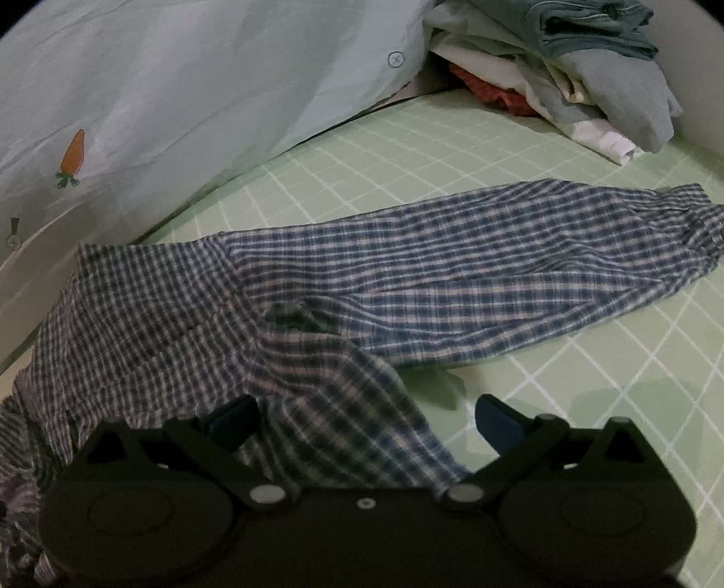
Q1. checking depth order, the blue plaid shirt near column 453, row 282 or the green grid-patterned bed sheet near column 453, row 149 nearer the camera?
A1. the blue plaid shirt

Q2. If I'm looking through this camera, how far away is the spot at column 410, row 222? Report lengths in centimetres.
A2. about 24.5 centimetres

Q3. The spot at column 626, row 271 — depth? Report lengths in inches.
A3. about 7.2 inches

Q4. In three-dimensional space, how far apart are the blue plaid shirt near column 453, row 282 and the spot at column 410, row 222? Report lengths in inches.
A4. about 2.7 inches

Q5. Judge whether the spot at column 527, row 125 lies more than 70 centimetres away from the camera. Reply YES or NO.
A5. NO

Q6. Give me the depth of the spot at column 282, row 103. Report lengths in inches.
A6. about 13.8 inches

